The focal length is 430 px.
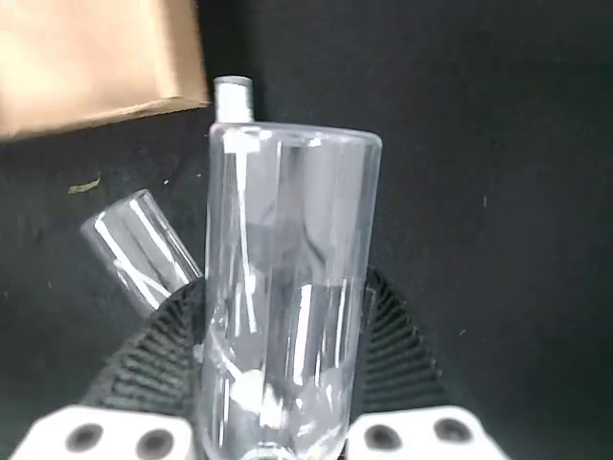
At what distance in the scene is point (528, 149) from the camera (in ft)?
0.752

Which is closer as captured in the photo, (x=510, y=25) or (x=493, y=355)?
(x=510, y=25)

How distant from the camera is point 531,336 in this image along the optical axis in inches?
10.02

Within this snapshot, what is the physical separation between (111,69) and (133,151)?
46mm

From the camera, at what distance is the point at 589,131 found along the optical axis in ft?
0.734

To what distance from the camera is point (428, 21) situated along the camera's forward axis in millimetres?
219

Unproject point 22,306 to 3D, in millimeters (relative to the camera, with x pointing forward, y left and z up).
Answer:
(289, 184, -53)

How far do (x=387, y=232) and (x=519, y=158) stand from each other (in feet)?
0.259

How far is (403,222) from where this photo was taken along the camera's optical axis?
9.69 inches

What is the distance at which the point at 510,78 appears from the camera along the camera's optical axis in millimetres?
222

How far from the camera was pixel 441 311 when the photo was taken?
0.257 metres

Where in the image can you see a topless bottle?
[287,288]

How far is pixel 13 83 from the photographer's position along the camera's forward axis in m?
0.251

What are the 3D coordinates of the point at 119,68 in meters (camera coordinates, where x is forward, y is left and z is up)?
(0.240, 0.100, 0.087)

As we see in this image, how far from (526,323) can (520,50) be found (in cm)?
15.0

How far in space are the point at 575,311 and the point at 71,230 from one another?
11.91 inches
